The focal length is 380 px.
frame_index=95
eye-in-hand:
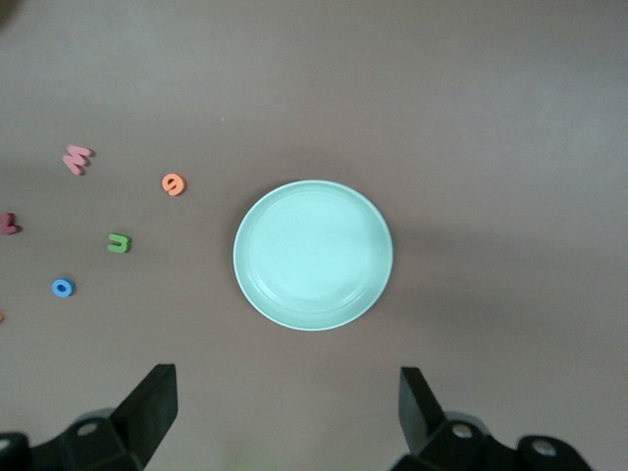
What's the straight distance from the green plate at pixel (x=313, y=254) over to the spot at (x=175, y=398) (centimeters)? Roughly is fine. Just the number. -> 34
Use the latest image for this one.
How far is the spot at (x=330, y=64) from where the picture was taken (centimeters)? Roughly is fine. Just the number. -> 44
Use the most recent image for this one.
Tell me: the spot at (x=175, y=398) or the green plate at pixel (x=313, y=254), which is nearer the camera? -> spot at (x=175, y=398)
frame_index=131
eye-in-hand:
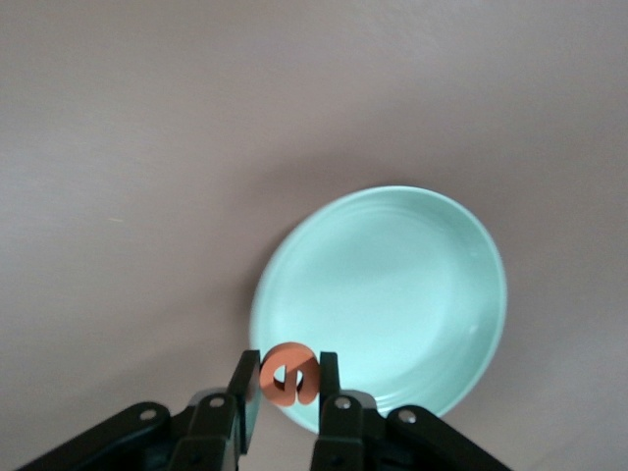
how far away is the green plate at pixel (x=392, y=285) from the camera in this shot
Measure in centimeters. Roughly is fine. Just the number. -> 30
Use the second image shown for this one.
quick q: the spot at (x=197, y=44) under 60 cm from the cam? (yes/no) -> Yes
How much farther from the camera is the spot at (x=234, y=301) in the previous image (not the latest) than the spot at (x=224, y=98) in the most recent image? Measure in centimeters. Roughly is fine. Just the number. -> 26
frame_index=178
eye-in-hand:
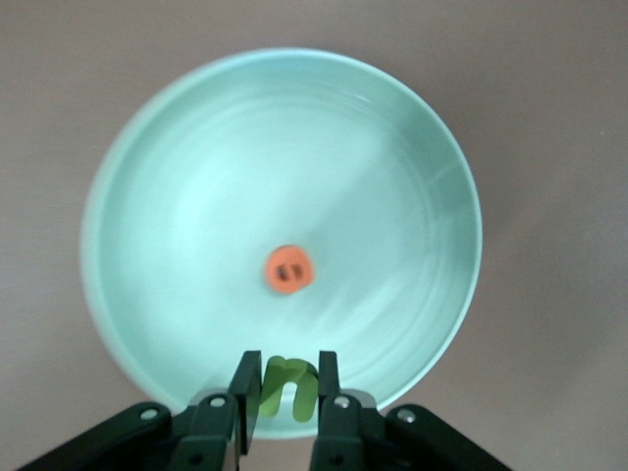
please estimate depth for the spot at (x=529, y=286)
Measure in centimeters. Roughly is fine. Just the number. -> 25
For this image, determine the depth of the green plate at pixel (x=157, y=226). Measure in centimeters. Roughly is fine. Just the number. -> 19
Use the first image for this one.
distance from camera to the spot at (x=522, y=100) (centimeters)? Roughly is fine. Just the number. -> 45
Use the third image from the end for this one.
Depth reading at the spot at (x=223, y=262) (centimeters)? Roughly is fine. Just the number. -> 50
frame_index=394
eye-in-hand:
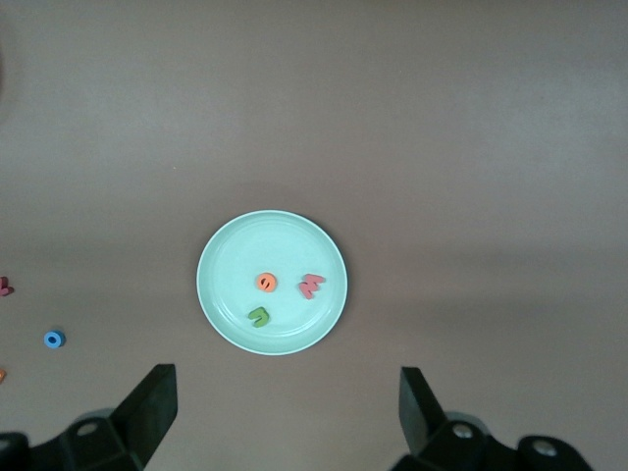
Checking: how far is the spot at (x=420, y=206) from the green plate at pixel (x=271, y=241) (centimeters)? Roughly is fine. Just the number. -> 20
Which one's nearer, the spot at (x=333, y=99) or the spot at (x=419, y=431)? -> spot at (x=419, y=431)
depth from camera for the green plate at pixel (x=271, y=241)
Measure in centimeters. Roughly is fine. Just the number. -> 51
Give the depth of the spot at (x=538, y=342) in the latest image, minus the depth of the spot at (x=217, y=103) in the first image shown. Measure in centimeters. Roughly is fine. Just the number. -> 7
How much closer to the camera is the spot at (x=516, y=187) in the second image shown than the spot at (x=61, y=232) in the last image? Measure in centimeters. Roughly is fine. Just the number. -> 21
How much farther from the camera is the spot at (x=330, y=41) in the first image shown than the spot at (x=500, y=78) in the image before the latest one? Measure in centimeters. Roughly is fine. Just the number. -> 21
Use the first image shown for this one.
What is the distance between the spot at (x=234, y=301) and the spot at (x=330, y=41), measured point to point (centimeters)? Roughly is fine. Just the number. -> 35
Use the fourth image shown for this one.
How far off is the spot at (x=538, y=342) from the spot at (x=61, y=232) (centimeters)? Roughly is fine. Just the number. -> 68
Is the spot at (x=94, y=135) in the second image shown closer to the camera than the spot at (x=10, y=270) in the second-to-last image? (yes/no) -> No
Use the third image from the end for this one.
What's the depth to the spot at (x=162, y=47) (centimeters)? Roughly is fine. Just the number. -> 24
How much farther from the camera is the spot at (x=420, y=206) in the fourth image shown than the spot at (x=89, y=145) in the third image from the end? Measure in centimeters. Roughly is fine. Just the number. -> 26
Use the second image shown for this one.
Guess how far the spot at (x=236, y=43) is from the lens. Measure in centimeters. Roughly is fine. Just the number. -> 25
